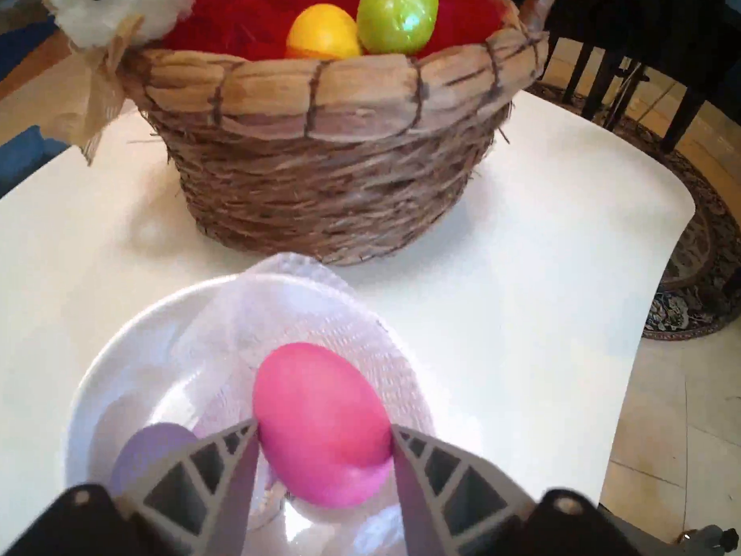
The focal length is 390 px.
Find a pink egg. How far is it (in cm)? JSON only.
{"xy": [322, 421], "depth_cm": 11.5}
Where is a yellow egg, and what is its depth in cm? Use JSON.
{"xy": [322, 33], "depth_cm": 15.9}
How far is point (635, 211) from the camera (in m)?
0.282
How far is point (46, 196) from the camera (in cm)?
27.6
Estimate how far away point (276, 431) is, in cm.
11.9
